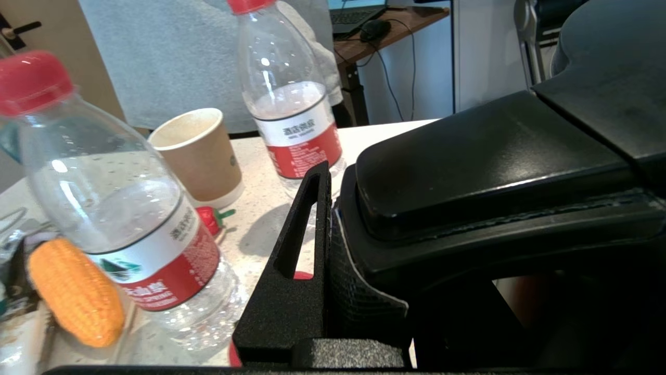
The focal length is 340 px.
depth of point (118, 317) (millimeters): 270
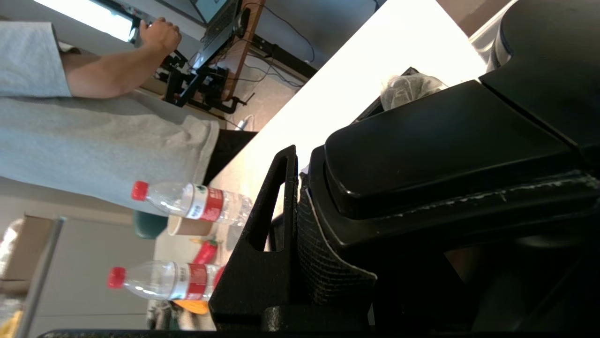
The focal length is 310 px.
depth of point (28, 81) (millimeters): 565
